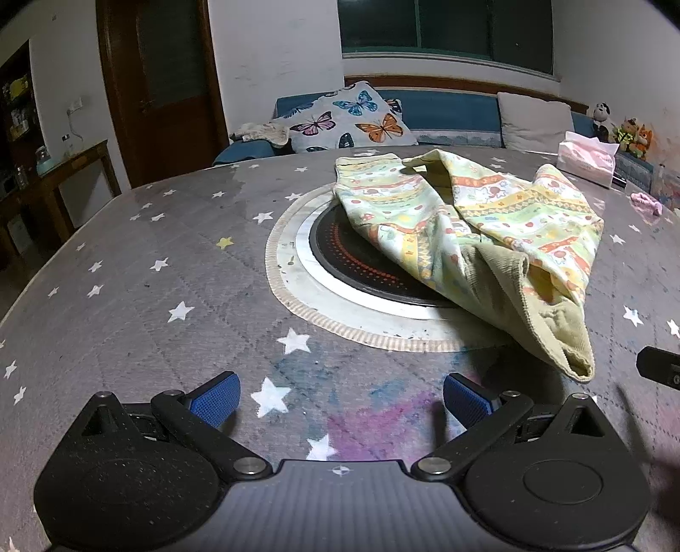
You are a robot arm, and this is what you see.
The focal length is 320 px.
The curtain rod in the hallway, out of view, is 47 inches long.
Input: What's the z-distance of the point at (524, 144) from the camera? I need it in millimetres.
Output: 1568 mm.
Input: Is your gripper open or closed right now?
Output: It's open.
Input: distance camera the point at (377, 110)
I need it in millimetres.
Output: 1432 mm.
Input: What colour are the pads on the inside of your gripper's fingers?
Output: Blue.
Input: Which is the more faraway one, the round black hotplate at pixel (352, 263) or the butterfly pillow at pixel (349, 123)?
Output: The butterfly pillow.
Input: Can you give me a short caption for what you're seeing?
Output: A patterned cloth lies partly over a round black disc on a grey surface with white stars.
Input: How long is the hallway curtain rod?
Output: 47 inches.
